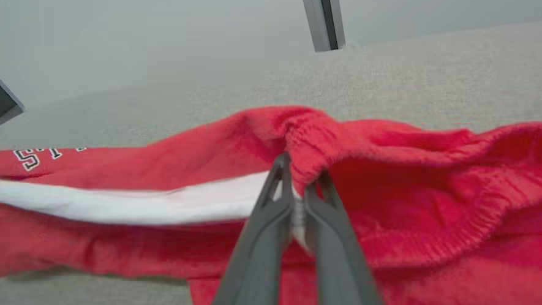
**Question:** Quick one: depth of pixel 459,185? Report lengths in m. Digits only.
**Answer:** 0.139

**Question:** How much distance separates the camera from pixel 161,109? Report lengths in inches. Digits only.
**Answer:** 13.9

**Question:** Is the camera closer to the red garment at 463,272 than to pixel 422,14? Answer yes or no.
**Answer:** Yes.

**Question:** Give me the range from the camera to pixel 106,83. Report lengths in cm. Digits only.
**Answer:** 87.4

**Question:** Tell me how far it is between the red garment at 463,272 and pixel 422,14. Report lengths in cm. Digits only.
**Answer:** 57.8

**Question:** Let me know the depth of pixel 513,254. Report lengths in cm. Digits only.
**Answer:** 12.0

